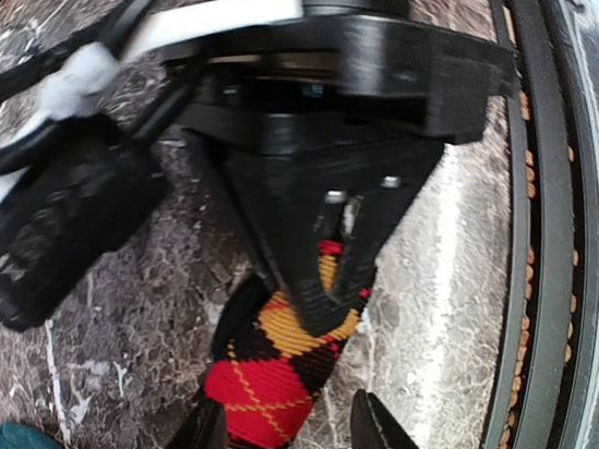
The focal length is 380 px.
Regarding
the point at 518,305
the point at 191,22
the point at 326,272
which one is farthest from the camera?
the point at 518,305

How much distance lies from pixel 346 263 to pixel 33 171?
99mm

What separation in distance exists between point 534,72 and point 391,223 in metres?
0.151

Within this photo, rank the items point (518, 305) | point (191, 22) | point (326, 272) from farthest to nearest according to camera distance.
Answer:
1. point (518, 305)
2. point (326, 272)
3. point (191, 22)

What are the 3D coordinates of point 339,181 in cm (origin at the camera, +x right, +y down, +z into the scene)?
(1.0, -1.0, 8.9)

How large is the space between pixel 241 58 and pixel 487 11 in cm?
19.7

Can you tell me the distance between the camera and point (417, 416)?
0.492 ft

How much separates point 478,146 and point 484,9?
0.327 feet

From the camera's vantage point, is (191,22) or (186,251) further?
(186,251)

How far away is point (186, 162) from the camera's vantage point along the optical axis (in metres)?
0.182

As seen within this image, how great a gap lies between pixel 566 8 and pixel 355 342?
259 mm

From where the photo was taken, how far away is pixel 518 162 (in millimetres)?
169

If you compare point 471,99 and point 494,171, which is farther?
point 494,171

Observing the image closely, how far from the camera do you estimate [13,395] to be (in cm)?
16.4

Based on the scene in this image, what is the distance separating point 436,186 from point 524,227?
0.050 metres

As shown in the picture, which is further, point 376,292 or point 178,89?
point 376,292

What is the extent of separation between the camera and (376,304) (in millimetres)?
162

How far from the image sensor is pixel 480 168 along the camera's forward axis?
0.557 feet

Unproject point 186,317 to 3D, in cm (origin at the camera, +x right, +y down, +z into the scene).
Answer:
(-5.3, 4.4, 16.7)

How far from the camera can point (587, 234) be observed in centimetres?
15.8

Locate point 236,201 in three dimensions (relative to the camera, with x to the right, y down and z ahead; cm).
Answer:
(-2.0, -0.7, 11.6)

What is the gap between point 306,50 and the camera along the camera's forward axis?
0.197 ft

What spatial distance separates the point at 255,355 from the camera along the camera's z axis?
5.03 inches
